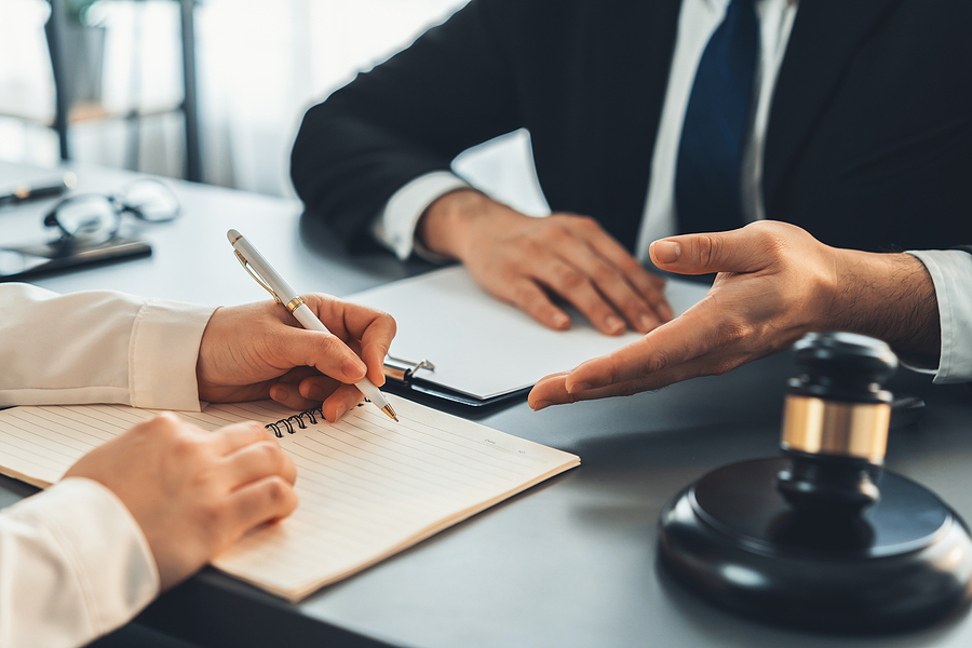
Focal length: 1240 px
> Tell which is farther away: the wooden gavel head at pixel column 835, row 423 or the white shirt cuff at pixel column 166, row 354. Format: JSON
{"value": "white shirt cuff"}
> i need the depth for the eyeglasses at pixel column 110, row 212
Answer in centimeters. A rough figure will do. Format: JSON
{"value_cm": 114}
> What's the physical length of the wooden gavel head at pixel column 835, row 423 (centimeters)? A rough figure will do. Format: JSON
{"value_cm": 9}
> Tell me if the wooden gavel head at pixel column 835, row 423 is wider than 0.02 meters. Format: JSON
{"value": true}
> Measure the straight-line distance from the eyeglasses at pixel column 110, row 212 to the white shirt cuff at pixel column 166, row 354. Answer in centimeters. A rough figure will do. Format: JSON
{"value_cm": 40}
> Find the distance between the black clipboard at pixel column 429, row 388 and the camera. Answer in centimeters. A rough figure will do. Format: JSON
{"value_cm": 84}
